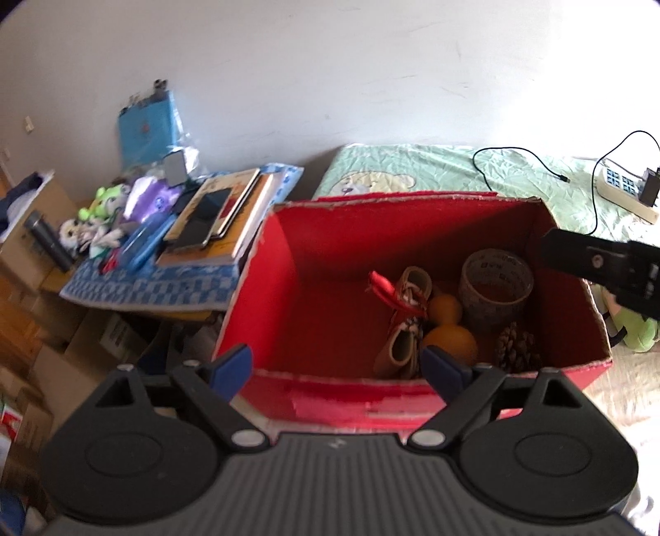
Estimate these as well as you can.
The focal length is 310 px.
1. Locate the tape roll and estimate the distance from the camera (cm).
(x=497, y=289), 35 centimeters
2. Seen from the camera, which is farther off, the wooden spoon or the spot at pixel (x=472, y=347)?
not visible
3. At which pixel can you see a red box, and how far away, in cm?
(x=330, y=322), 36 centimeters
